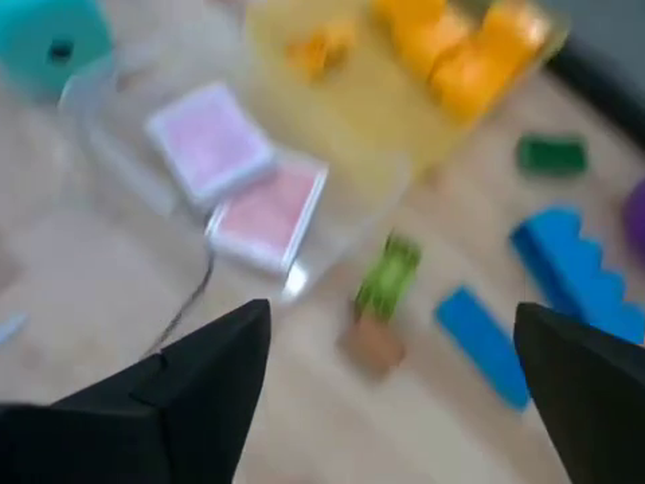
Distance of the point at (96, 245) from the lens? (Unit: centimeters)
roughly 32.5 cm

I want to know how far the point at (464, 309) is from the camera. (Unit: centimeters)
roughly 33.8 cm

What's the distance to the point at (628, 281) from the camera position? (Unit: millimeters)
roughly 381 mm

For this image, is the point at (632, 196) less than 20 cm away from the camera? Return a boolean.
false

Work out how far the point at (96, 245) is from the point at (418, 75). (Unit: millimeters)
roughly 326 mm

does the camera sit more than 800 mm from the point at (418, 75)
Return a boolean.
false

